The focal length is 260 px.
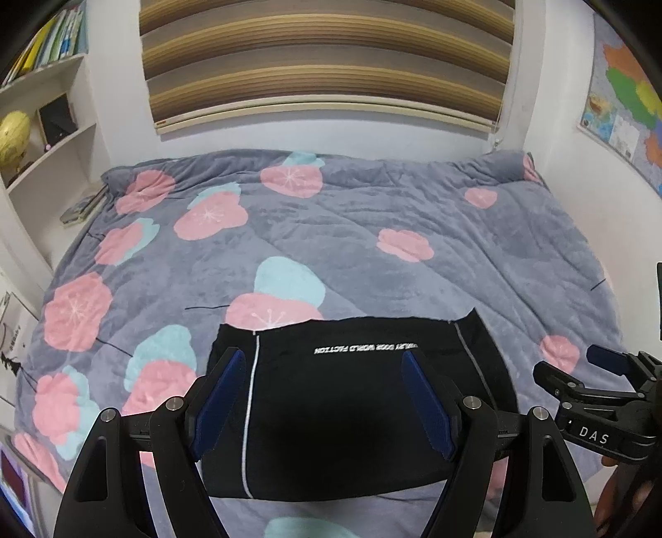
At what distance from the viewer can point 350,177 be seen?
84.5cm

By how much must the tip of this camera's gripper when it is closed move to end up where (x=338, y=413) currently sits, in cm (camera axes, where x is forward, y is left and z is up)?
(20.2, -1.8, -15.3)

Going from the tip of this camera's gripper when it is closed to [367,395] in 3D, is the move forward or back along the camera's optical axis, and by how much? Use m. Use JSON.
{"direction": "forward", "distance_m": 0.219}

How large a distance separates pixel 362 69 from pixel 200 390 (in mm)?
968

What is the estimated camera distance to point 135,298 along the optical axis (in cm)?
52.2

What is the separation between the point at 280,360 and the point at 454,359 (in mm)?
305

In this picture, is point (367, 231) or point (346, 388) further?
point (367, 231)

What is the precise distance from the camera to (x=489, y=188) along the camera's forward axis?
2.506 feet

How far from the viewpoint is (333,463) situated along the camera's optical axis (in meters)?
0.286

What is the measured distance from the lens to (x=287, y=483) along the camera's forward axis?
26.4cm

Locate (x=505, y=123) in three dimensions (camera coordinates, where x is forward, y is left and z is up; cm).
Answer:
(72.7, -76.4, 67.4)

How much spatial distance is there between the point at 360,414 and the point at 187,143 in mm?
1080

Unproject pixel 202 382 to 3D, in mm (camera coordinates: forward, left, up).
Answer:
(83, 47, -38)

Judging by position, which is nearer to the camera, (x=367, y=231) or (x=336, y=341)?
(x=336, y=341)

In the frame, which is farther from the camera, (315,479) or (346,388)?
(346,388)

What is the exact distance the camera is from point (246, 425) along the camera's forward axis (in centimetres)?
32.0

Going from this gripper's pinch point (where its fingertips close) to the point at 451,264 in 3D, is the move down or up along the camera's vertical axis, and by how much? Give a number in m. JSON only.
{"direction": "up", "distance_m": 0.083}

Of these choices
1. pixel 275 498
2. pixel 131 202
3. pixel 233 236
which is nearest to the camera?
pixel 275 498

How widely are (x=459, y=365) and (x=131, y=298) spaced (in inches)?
29.77

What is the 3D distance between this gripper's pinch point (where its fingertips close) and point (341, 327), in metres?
0.306

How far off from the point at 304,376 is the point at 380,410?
0.409ft

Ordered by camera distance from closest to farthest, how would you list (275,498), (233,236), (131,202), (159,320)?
(275,498)
(159,320)
(233,236)
(131,202)

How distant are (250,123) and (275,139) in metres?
0.119

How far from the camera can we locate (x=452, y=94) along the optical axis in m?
0.695

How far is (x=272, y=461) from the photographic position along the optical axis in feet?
0.924

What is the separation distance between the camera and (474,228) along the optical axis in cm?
69.9

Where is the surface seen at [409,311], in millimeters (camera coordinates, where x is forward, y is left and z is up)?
(542, -184, -63)
